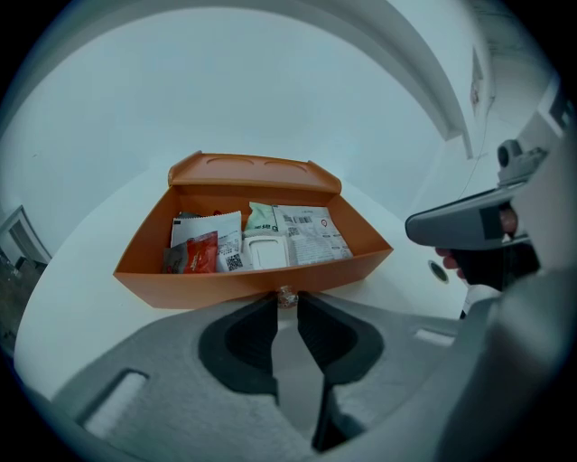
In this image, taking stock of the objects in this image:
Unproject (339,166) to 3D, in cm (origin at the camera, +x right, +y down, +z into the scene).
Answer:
(21.1, -26.8, 51.8)

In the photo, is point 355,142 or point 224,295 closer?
point 224,295

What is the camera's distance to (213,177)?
0.143 m

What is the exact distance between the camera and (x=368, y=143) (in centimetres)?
46.3

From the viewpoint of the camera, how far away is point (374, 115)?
0.396 metres

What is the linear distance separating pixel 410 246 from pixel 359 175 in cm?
37.3

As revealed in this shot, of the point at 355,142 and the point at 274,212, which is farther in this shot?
the point at 355,142

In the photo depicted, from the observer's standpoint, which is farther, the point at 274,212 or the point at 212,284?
the point at 274,212

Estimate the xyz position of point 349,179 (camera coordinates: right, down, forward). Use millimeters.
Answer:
(272, -228, 552)

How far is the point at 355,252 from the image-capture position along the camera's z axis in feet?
0.522

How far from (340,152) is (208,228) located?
21.68 inches

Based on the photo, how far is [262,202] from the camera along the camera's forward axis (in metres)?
0.179

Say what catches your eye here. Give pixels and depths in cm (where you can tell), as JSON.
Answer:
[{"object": "red sachet", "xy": [204, 253]}, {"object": "paper packets", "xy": [307, 236], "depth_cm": 16.5}, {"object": "small round knob", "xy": [285, 293]}]

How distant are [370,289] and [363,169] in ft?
1.692

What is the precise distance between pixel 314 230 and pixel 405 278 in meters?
0.172

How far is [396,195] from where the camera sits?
1.213ft

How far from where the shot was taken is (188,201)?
0.470ft

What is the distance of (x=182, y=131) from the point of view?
293 mm
